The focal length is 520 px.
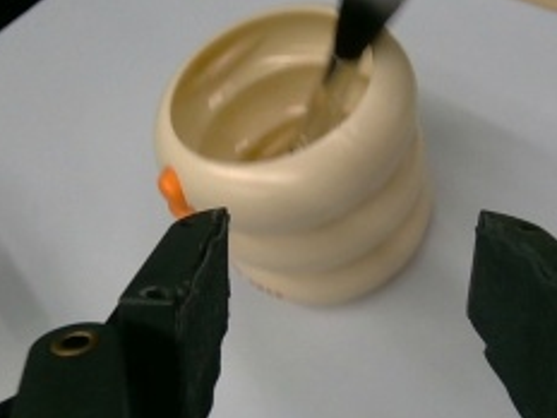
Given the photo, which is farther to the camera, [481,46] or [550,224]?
[481,46]

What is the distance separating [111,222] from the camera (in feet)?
1.037

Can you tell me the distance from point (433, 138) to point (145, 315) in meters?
0.234

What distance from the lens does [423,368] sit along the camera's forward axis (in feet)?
0.707

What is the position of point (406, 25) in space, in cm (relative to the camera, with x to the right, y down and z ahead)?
(8.2, -11.7, 32.9)

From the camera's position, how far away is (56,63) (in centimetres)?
42.7

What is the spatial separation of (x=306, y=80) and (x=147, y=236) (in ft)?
0.429

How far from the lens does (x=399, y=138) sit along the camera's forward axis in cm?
17.8

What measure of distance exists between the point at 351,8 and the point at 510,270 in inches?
4.42

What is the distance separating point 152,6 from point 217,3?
62mm

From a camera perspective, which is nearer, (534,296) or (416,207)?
(534,296)

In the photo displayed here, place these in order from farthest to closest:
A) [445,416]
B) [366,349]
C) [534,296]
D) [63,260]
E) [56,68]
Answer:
[56,68] > [63,260] > [366,349] > [445,416] > [534,296]

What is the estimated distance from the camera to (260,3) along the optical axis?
0.387 meters

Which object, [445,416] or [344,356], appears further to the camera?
[344,356]

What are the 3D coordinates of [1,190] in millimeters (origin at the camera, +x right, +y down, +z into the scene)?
(-189, -12, 364)

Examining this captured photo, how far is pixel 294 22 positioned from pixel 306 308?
128mm

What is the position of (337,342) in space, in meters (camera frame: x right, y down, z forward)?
(0.027, 0.060, 0.233)

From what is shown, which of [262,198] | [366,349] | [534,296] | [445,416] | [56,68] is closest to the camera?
[534,296]

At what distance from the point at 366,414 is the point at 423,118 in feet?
0.518

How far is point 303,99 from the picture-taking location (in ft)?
0.804

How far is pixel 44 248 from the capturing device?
12.69 inches

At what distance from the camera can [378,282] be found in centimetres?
22.8

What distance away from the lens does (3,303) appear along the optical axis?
12.16 inches
